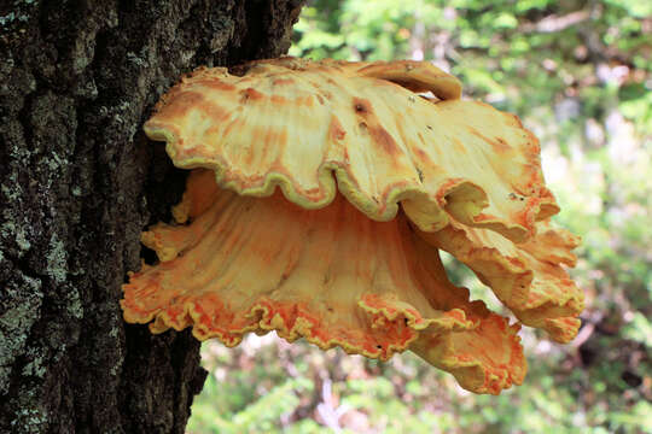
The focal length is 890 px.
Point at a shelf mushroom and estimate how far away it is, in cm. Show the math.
Location: (353, 217)
Edge pixels: (150, 138), (574, 261)
Apparent size = sqrt((574 - 150)^2 + (261 - 138)^2) = 441 px
Physical size: about 26.0 cm
Distance from the camera = focal length * physical size / apparent size = 890 * 26.0 / 441 = 52.5 cm
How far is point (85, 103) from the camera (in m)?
0.503
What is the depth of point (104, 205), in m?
0.524
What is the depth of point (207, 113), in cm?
50.0
